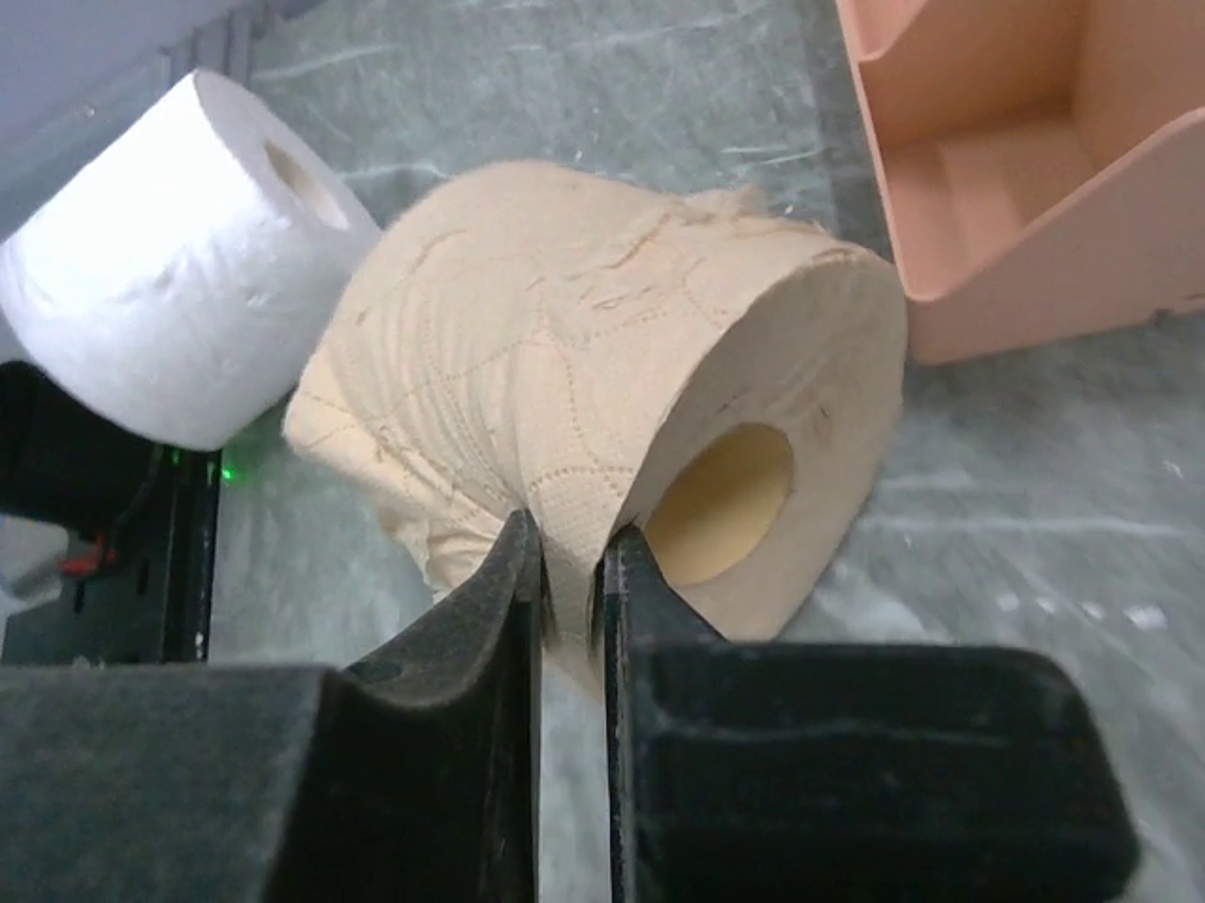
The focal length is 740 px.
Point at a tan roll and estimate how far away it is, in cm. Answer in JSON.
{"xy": [563, 360], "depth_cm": 13.5}
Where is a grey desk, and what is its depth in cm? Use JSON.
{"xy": [563, 76], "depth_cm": 32.5}
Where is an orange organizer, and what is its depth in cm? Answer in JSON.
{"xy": [1017, 207], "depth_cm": 22.6}
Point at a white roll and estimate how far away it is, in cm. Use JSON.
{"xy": [149, 264], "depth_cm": 24.2}
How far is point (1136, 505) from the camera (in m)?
0.193
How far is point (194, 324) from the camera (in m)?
0.252
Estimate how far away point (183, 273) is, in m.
0.243
